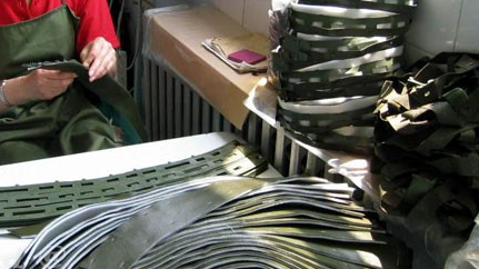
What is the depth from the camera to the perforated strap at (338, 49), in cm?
133.4
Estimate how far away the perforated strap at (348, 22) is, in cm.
132.6
